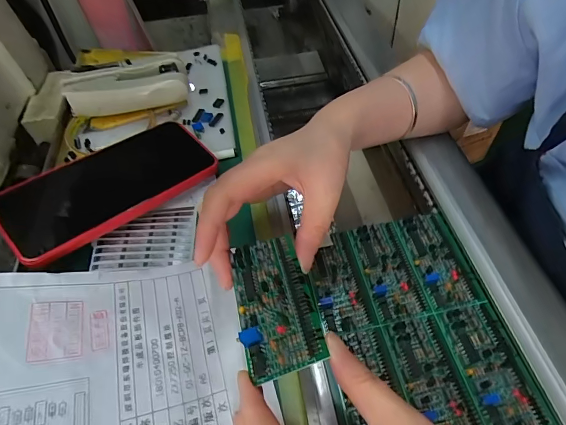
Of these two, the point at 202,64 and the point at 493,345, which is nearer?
the point at 493,345

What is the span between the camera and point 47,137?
1.662 feet

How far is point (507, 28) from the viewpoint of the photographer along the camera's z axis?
0.232 m

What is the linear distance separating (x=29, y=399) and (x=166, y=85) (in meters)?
0.273

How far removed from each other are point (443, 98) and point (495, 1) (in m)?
0.098

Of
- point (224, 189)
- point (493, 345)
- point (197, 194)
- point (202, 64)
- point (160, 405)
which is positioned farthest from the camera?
point (202, 64)

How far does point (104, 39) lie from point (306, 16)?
0.354 m

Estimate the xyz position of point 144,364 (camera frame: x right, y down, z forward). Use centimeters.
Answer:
(-8.6, 9.5, 24.5)

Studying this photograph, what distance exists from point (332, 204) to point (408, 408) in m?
0.121

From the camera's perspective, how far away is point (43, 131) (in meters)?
0.500

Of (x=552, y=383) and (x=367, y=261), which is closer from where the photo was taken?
(x=552, y=383)

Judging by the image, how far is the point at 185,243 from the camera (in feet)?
1.008

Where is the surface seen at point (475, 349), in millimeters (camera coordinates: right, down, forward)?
(131, 93, 255)

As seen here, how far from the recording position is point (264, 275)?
0.225m

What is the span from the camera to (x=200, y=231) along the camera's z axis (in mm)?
205

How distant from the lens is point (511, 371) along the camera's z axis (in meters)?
0.244

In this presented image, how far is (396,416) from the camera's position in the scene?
0.168m

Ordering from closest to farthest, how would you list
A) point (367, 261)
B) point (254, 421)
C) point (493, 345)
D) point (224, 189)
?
point (254, 421), point (224, 189), point (493, 345), point (367, 261)

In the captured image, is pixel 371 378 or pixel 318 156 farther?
pixel 318 156

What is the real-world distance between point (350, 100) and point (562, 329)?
0.221m

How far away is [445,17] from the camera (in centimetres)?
30.5

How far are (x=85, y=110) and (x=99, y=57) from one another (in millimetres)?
120

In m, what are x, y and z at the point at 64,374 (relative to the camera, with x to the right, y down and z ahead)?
(-0.127, 0.094, 0.229)
